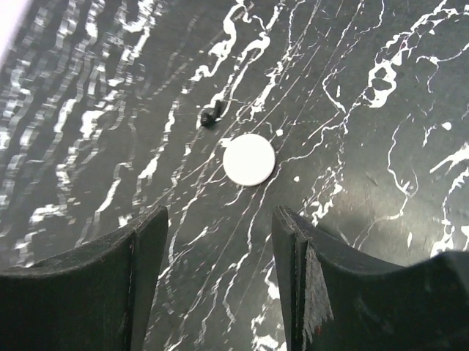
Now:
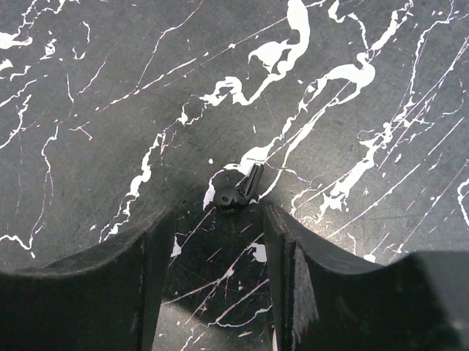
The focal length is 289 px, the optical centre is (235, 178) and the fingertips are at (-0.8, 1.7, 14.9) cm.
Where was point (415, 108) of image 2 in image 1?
[293, 49]
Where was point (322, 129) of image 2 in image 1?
[247, 75]
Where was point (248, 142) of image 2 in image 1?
[213, 92]
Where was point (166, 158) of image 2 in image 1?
[180, 110]
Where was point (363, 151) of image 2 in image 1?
[268, 79]
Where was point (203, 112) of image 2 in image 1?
[192, 86]
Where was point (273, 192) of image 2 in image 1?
[228, 112]
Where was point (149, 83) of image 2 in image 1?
[168, 80]
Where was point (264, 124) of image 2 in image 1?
[219, 82]
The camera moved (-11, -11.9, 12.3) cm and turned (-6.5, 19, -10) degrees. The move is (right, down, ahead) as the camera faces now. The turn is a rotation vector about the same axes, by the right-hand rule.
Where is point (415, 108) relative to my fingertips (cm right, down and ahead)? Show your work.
In image 1: (293, 49)
Lens distortion: small
Corrected for the turn = (293, 49) rotated by (6.5, -19, 10) degrees = (222, 15)
Shift in x = 222 - 415 = -193 px
Pixels from centre = 222 - 235 = -13 px
Depth = (focal length × move right - pixels from centre × move ahead) / shift = (289 × (-11) - (-13) × 12.3) / (-193) = (-3179 - (-159.9)) / (-193) = -3019.1 / (-193) = 15.6 cm
Right of the camera ≈ 9.9 cm
Down from the camera ≈ -3.8 cm
Offset = (right, down, depth) - fingertips = (9.9, -3.8, 15.6) - (-0.8, 1.7, 14.9) = (10.7, -5.5, 0.7) cm
Would closing now pinch that exact spot? no
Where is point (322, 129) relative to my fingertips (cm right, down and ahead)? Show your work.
In image 1: (247, 75)
Lens distortion: small
Corrected for the turn = (247, 75) rotated by (6.5, -19, 10) degrees = (170, 27)
Shift in x = 170 - 322 = -152 px
Pixels from centre = 170 - 235 = -65 px
Depth = (focal length × move right - pixels from centre × move ahead) / shift = (289 × (-11) - (-65) × 12.3) / (-152) = (-3179 - (-799.5)) / (-152) = -2379.5 / (-152) = 15.7 cm
Right of the camera = (x - centre x) × depth / focal length = (322 - 235) × 15.7 / 289 = 4.7 cm
Down from the camera = (y - centre y) × depth / focal length = (129 - 178) × 15.7 / 289 = -2.7 cm
Offset = (right, down, depth) - fingertips = (4.7, -2.7, 15.7) - (-0.8, 1.7, 14.9) = (5.5, -4.4, 0.8) cm
Would closing now pinch that exact spot? no
